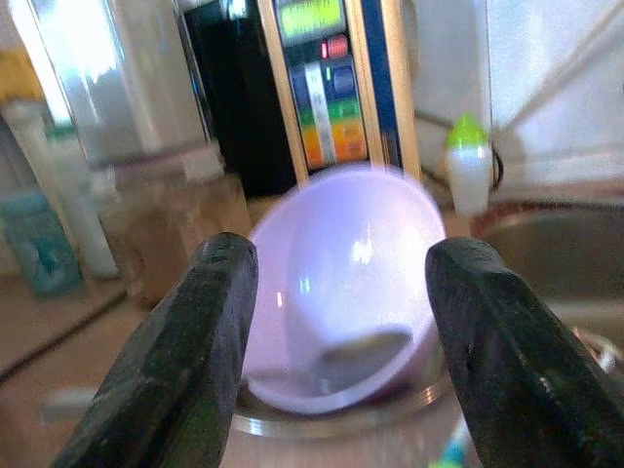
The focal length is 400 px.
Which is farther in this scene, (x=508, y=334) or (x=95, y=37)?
(x=95, y=37)

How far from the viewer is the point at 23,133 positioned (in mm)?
526

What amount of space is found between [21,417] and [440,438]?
0.888 ft

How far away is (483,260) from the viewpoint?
87 millimetres

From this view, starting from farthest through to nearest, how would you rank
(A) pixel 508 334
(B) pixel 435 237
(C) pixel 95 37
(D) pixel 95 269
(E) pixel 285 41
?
(D) pixel 95 269 → (E) pixel 285 41 → (C) pixel 95 37 → (B) pixel 435 237 → (A) pixel 508 334

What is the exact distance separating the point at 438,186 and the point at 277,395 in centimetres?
42.3

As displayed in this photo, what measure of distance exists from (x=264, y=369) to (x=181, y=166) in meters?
0.20

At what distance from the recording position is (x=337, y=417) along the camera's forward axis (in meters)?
0.19

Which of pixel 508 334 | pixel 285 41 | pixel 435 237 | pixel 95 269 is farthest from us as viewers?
pixel 95 269

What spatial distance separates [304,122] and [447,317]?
1.164ft

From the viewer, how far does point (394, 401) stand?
20.1 centimetres

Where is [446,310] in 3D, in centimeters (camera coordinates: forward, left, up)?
(9.0, -3.0, -1.7)

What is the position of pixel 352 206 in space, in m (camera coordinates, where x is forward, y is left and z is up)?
(0.260, -0.025, 0.019)

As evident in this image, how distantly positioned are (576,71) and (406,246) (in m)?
0.41

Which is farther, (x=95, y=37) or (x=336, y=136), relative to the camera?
(x=336, y=136)

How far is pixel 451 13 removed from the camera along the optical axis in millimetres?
486

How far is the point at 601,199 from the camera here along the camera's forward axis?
43.8cm

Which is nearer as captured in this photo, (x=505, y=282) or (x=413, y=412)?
(x=505, y=282)

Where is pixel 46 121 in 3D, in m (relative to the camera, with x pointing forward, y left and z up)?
(0.470, 0.327, 0.139)

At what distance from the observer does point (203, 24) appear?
1.356 ft

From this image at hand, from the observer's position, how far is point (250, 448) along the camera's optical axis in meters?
0.20

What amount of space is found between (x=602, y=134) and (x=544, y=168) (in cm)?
7.3

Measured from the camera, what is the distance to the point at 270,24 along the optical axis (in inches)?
15.30
